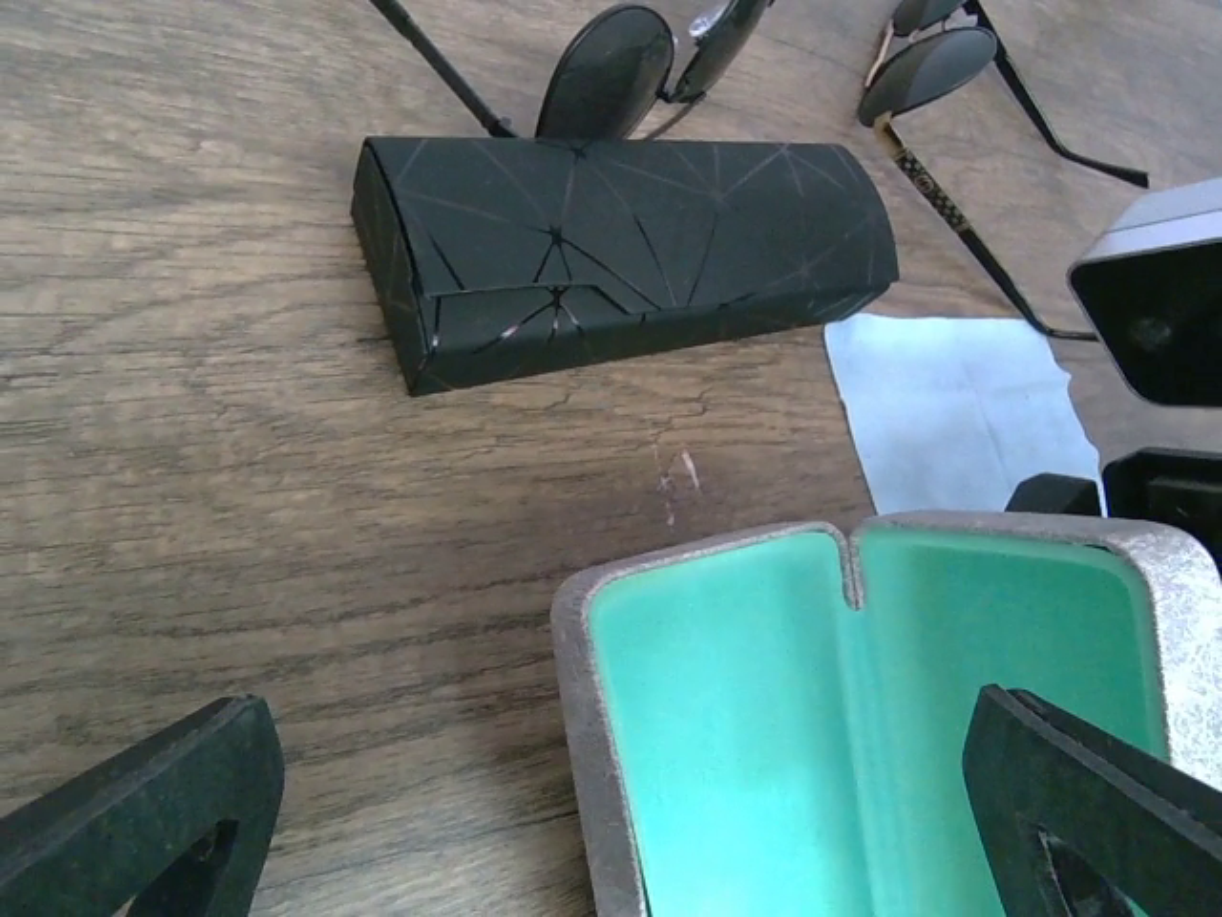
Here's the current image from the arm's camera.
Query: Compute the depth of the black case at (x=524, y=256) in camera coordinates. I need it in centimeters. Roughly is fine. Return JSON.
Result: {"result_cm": 17}
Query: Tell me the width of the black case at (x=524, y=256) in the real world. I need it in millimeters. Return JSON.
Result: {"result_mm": 57}
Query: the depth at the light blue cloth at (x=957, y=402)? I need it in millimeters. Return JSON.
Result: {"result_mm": 286}
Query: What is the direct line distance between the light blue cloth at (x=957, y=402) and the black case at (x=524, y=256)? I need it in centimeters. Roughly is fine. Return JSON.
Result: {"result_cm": 19}
